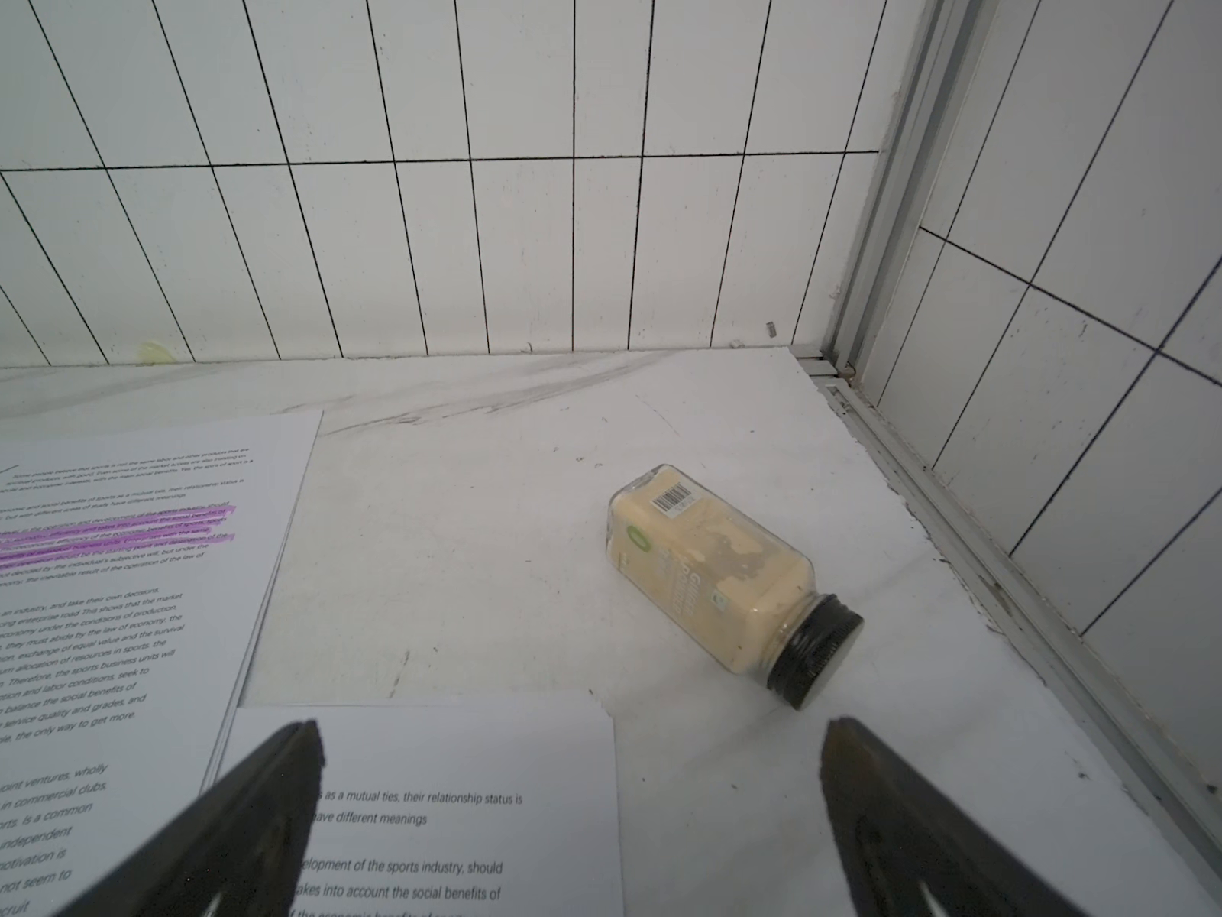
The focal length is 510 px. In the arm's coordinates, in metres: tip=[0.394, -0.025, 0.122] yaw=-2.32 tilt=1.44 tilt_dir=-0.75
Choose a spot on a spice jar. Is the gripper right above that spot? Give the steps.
Spice jar: pixel (721, 575)
Going straight down, the gripper lands: below the image
Offset right in the image ~ 0.061 m
Offset up in the image ~ 0.092 m
Image right, in the arm's axes = (cos(yaw), sin(yaw)) = (cos(-2.32), sin(-2.32)) = (-0.681, -0.732)
Image up, in the arm's axes = (-sin(yaw), cos(yaw)) = (0.732, -0.681)
Move = offset right * image right + offset up * image up = 0.061 * (-0.681, -0.732) + 0.092 * (0.732, -0.681) = (0.026, -0.107) m
Target = tip + move = (0.394, -0.025) + (0.026, -0.107) = (0.420, -0.132) m
Distance to move = sqrt(0.026**2 + (-0.107)**2) = 0.110 m
Lined up (within 0.02 m)? 0.110 >= 0.02, so no
